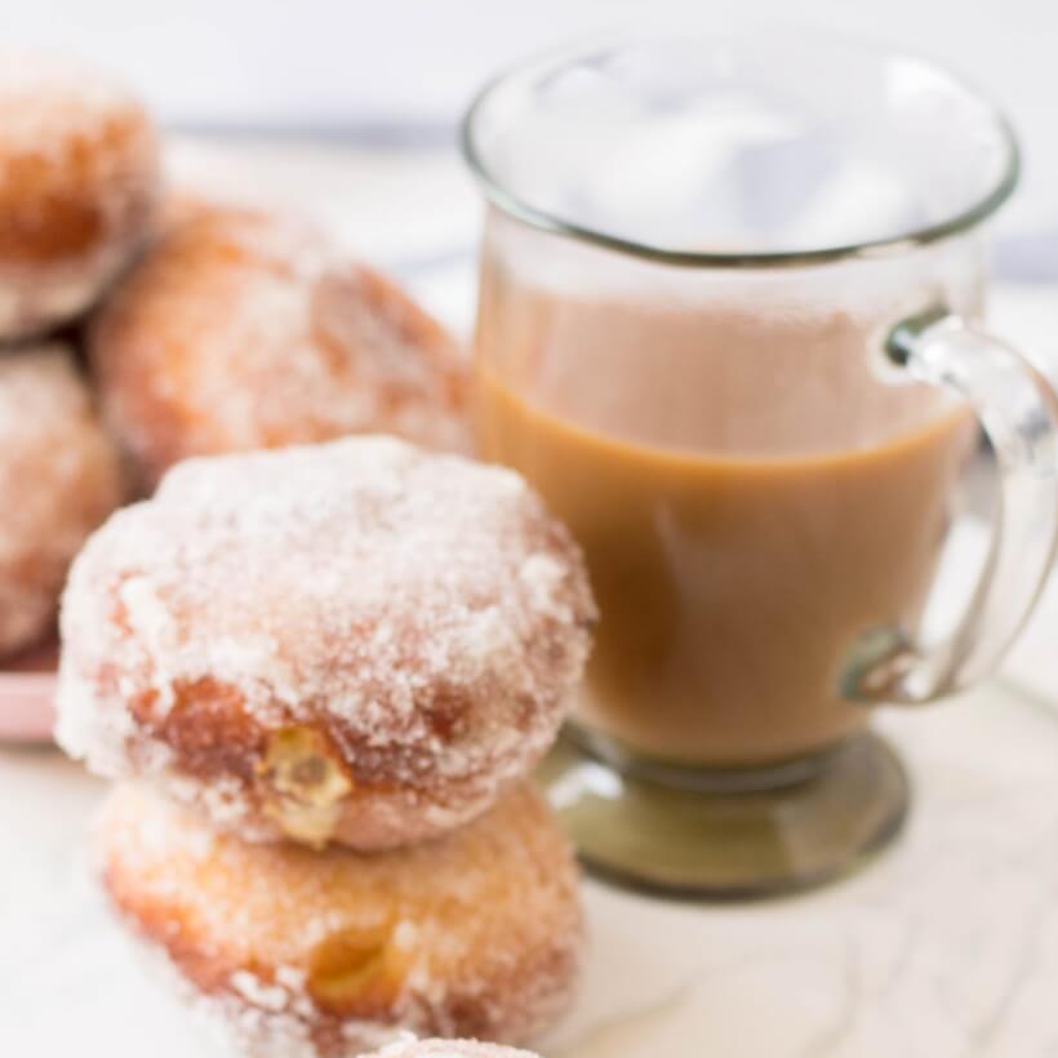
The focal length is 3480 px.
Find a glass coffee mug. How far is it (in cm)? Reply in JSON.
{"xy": [755, 426], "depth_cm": 54.6}
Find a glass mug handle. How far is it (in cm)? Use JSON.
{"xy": [1014, 523], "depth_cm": 55.7}
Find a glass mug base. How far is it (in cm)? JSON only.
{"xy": [729, 818], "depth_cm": 59.2}
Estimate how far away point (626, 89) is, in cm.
59.9
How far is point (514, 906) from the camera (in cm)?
52.1
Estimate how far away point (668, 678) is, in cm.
57.3
